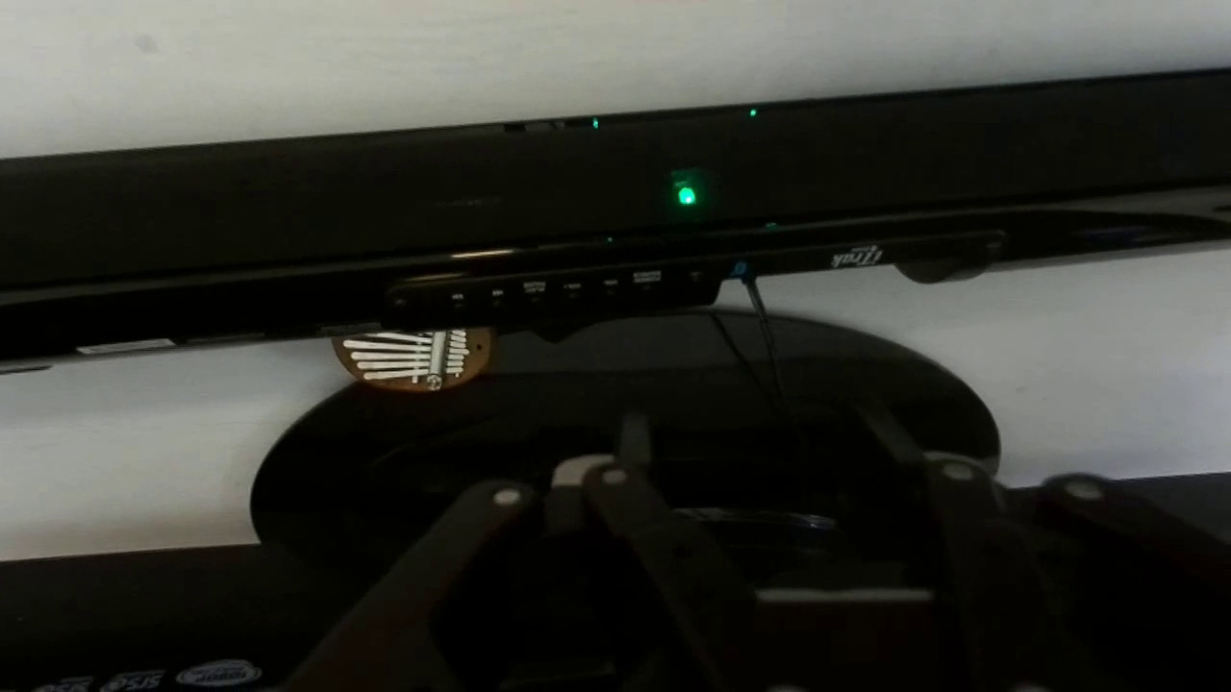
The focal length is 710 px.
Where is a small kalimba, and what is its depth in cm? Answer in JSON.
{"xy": [414, 360], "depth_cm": 30.1}
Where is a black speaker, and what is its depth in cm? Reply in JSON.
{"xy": [385, 203], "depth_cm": 24.3}
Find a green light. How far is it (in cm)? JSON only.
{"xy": [686, 195], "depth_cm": 24.7}
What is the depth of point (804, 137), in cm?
26.0
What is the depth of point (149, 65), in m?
0.27
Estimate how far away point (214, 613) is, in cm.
29.1
